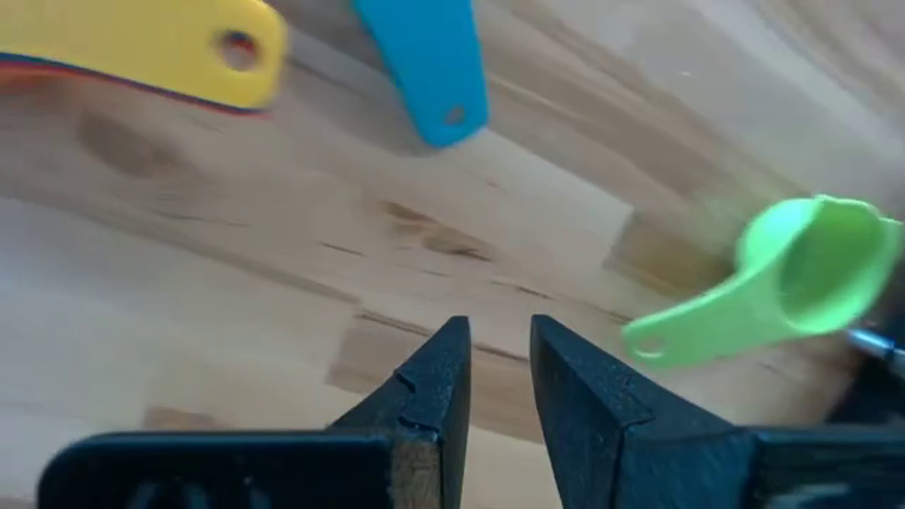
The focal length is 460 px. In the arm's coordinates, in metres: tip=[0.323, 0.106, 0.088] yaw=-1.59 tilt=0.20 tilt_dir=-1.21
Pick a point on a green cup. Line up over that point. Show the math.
Green cup: pixel (818, 249)
Going straight down, the gripper lands at: (446, 236)
Gap right in the image: about 0.180 m
Gap up in the image: about -0.011 m
Image right, in the arm's axes = (cos(yaw), sin(yaw)) = (cos(-1.59), sin(-1.59)) = (-0.019, -1.000)
Image up, in the arm's axes = (-sin(yaw), cos(yaw)) = (1.000, -0.019)
Move = gap right * image right + gap up * image up = 0.180 * (-0.019, -1.000) + (-0.011) * (1.000, -0.019) = (-0.014, -0.180) m
Target = tip + move = (0.323, 0.106) + (-0.014, -0.180) = (0.309, -0.074) m
Length of the move = sqrt((-0.014)^2 + (-0.180)^2) = 0.181 m
Lined up before moving (within 0.02 m)? 0.181 >= 0.02, so no
